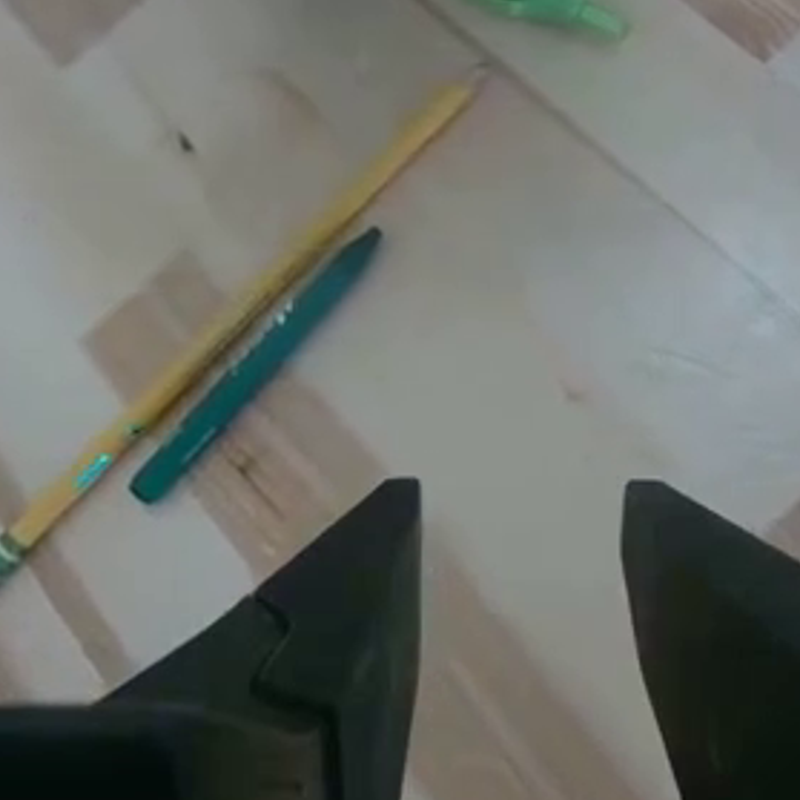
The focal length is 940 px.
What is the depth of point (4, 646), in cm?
23.0
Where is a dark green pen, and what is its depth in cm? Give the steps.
Location: (256, 371)
Endpoints: (139, 500), (375, 230)
Size in pixels = √((375 - 139)² + (500 - 230)²) = 359 px
Actual size ≈ 8.9 cm
Distance from the camera = focal length · actual size / size in pixels = 940 · 8.9 / 359 = 23.3 cm
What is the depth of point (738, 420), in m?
0.212
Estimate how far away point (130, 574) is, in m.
0.229
